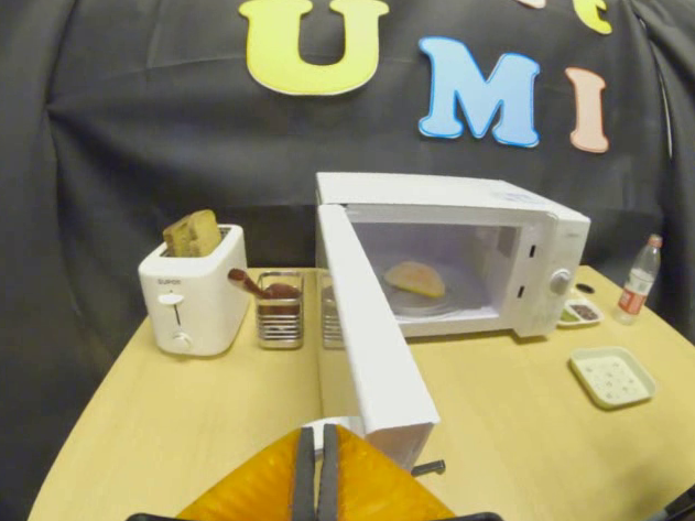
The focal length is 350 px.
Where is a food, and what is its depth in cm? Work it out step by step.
Pixel: (416, 279)
Edges: (390, 269), (446, 288)
Size in pixels = sqrt((446 - 390)^2 + (288 - 269)^2) = 59 px
Real size: about 10.9 cm
Distance from the camera = focal length * real size / size in pixels = 350 * 10.9 / 59 = 64.7 cm
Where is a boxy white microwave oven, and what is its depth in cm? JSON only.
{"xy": [477, 251], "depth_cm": 63.9}
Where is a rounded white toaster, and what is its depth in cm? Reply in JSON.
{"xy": [193, 297], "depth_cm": 46.8}
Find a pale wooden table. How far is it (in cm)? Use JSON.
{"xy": [191, 420], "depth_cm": 40.3}
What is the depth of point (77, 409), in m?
0.686
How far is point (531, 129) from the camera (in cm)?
75.7
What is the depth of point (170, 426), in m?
0.388
